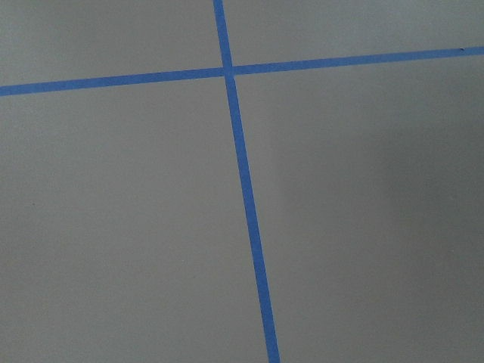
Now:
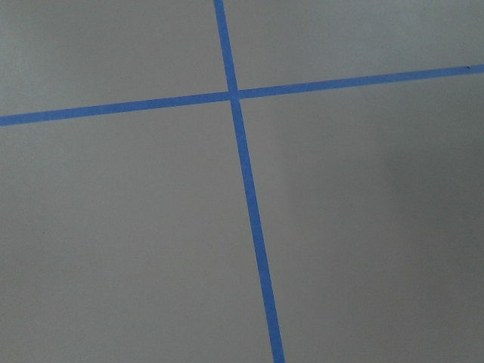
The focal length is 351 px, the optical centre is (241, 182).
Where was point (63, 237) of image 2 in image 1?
[54, 210]
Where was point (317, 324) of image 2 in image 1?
[307, 299]
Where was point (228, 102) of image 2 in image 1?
[223, 78]
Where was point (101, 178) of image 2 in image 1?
[93, 151]
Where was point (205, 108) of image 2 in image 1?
[199, 83]
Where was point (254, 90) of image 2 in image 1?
[249, 66]
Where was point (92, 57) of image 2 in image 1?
[84, 29]
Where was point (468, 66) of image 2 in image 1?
[462, 49]
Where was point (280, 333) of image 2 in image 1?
[271, 307]
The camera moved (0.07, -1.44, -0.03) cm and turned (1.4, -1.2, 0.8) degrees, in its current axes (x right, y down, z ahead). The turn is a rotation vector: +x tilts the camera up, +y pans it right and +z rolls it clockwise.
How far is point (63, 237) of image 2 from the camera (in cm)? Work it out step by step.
In image 1: (54, 210)
Lens distortion: small
Without the rotation = (54, 210) rotated by (-1.4, 1.2, -0.8) degrees = (63, 221)
Disparity in y = 221 - 237 = -16 px
Pixels from centre = 221 - 182 = 39 px
Depth = (focal length * move down - pixels from centre * move ahead) / disparity = (351 * (-1.44) - 39 * (-0.03)) / (-16) = (-505.44 - (-1.17)) / (-16) = -504.27 / (-16) = 31.5 cm
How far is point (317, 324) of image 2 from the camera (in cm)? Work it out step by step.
In image 1: (307, 299)
Lens distortion: small
Without the rotation = (307, 299) rotated by (-1.4, 1.2, -0.8) degrees = (317, 308)
Disparity in y = 308 - 324 = -16 px
Pixels from centre = 308 - 182 = 126 px
Depth = (focal length * move down - pixels from centre * move ahead) / disparity = (351 * (-1.44) - 126 * (-0.03)) / (-16) = (-505.44 - (-3.78)) / (-16) = -501.66 / (-16) = 31.4 cm
